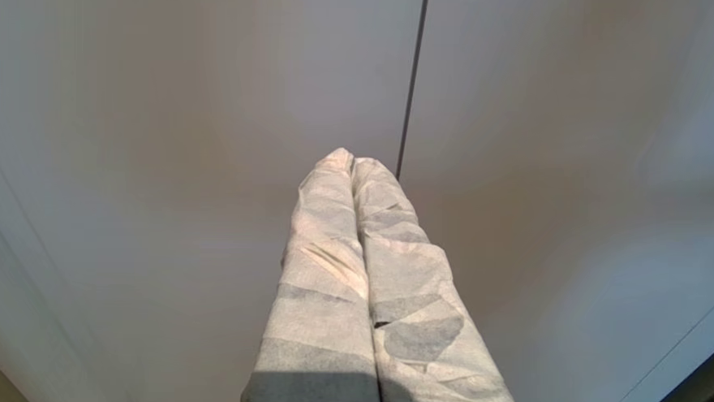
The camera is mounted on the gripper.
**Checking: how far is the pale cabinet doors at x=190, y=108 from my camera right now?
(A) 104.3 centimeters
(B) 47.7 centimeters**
B

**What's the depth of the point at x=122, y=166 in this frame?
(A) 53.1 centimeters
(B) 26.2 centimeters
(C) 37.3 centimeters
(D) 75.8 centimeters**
A

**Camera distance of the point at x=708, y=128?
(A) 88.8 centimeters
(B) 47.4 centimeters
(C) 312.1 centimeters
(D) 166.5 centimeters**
B

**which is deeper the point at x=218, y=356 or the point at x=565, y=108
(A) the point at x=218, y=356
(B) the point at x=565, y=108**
A

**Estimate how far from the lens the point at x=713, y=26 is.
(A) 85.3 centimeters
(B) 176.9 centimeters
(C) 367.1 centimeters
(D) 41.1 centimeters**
D

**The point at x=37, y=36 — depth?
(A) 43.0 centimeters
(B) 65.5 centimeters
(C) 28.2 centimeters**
A

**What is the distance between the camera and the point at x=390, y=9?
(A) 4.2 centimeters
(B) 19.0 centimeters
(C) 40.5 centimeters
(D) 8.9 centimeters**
C

